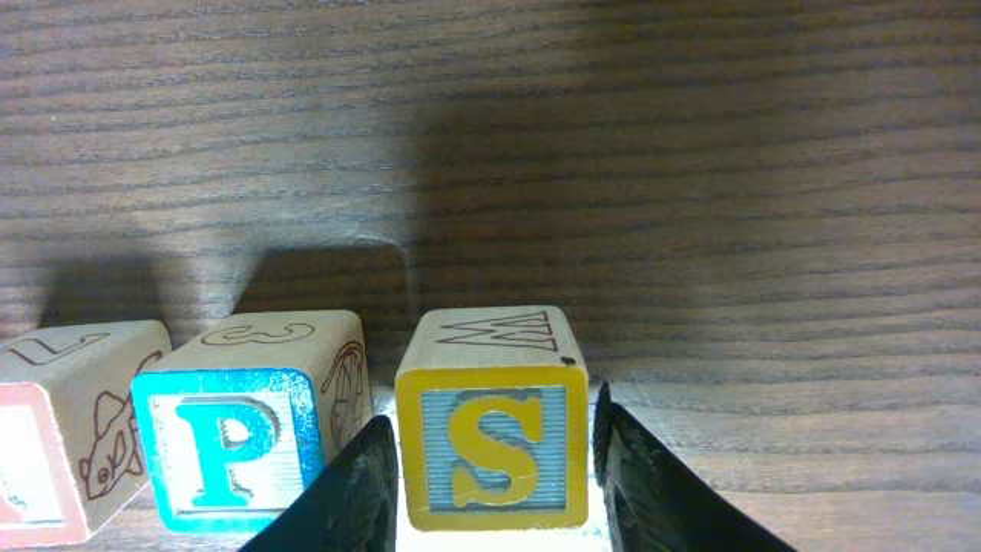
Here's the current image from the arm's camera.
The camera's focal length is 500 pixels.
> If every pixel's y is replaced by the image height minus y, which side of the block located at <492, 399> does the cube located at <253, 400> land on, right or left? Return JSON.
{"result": "left"}
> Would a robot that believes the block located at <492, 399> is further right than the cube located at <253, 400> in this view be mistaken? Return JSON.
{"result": "no"}
